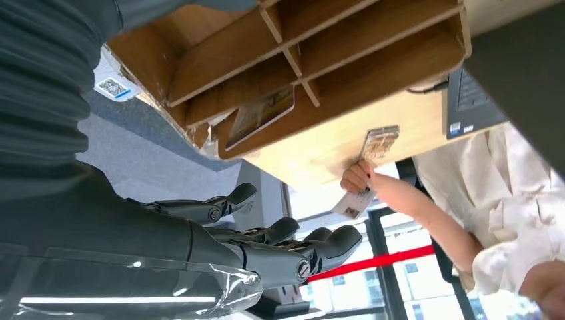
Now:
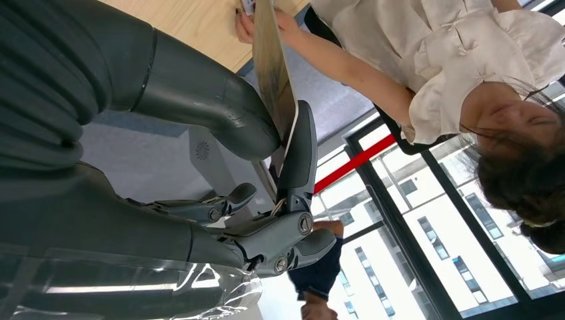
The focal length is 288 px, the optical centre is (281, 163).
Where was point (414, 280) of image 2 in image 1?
out of view
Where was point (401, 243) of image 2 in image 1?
out of view
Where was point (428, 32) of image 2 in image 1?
[508, 195]
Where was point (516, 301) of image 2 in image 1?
out of view
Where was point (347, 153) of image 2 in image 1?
[366, 225]
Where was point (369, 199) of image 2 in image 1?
[376, 279]
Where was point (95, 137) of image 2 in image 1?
[147, 153]
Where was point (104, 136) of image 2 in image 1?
[155, 154]
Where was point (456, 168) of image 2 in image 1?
hidden
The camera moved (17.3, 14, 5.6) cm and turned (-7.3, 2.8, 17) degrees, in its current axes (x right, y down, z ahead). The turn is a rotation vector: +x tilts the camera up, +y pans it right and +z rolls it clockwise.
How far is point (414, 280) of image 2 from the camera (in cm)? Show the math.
Same point in image 1: out of view, so can't triangulate
Depth ≈ 318.2 cm
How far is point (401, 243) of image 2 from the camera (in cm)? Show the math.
Same point in image 1: out of view, so can't triangulate
Depth ≈ 321.6 cm
